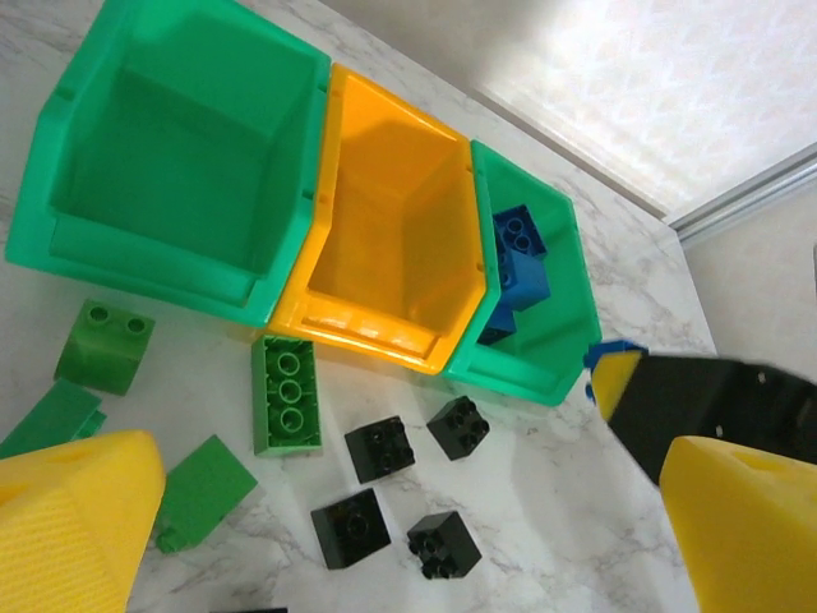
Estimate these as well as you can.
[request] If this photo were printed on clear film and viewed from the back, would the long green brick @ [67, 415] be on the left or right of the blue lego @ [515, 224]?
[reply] Right
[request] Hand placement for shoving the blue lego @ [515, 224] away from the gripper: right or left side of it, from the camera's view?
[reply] Left
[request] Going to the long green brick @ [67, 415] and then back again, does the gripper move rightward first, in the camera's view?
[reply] No
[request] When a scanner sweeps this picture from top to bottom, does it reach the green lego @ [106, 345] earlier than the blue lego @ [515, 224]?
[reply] No
